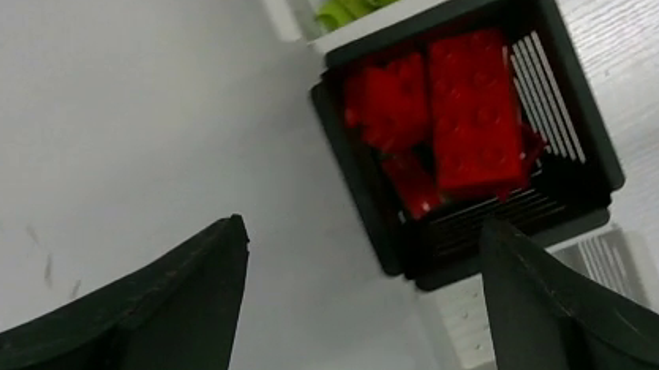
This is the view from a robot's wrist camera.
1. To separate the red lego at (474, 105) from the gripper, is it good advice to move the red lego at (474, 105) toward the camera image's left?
no
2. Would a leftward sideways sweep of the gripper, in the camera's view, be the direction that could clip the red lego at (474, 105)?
no
